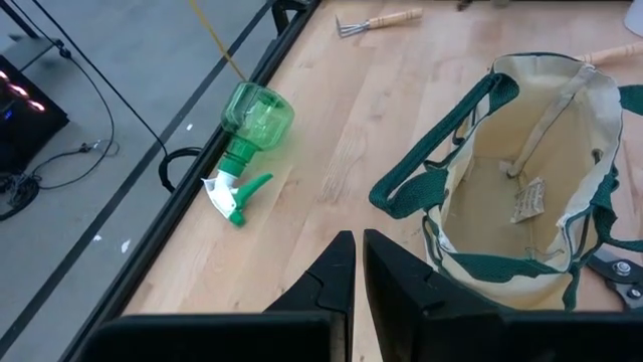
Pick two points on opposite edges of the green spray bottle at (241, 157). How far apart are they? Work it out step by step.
True size ≈ 16.3 cm
Opposite edges: (221, 212), (268, 89)
Apparent size = √((268 − 221)² + (212 − 89)²) = 132 px
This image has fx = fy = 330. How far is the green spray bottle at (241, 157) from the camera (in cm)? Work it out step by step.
Depth = focal length × true size / apparent size = 330 × 16.3 / 132 = 40.8 cm
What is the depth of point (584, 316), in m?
0.04
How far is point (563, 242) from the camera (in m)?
0.18
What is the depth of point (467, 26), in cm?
54.3
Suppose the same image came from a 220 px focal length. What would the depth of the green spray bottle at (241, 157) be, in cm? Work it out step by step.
Depth = focal length × true size / apparent size = 220 × 16.3 / 132 = 27.2 cm
